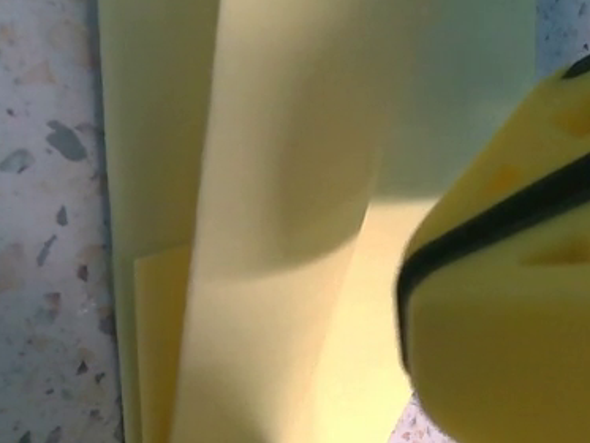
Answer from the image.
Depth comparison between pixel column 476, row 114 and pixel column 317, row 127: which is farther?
Pixel column 476, row 114

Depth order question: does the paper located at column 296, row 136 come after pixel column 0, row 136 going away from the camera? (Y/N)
Y

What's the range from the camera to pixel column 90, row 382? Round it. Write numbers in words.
Three inches

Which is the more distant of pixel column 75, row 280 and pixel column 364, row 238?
Pixel column 364, row 238

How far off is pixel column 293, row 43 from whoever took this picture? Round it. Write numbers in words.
Three inches

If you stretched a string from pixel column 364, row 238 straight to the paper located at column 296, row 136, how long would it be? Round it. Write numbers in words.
One inch

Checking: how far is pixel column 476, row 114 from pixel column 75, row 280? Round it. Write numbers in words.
Three inches

